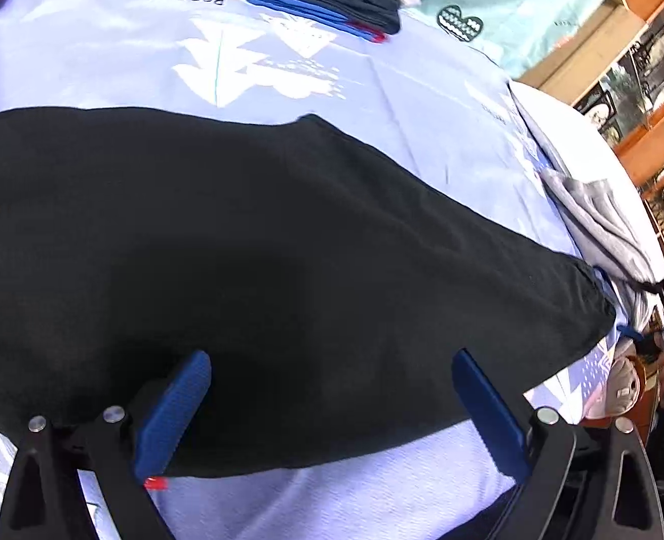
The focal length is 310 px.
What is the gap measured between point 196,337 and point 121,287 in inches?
1.56

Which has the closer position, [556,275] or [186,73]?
[186,73]

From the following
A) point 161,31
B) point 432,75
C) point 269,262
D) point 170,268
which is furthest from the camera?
point 432,75

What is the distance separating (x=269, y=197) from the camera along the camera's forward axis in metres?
0.168

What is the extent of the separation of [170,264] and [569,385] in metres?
0.357

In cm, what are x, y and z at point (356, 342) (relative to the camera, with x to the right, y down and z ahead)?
(1.3, 3.8, 16.2)

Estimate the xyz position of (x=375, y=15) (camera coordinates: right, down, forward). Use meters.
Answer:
(0.064, -0.372, 0.341)

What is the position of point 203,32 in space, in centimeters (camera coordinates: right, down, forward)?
(-13.9, -25.6, 24.3)

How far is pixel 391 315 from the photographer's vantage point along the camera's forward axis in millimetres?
181

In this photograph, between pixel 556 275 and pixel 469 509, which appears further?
pixel 556 275

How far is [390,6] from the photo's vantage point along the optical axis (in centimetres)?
32.6

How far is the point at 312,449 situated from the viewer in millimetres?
125

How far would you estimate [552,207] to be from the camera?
52.1cm

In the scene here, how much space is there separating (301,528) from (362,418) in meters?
0.064

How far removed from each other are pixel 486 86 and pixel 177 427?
0.814 metres

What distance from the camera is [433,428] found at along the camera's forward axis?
15.6 centimetres

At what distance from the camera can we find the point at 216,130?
0.543 feet

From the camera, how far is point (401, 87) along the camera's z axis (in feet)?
1.218

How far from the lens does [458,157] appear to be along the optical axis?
1.193 feet

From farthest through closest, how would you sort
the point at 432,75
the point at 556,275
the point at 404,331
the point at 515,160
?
the point at 515,160
the point at 432,75
the point at 556,275
the point at 404,331

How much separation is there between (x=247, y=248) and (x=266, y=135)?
0.087 metres

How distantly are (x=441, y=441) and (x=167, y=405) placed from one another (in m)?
0.149

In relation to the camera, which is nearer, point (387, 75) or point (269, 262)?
point (269, 262)
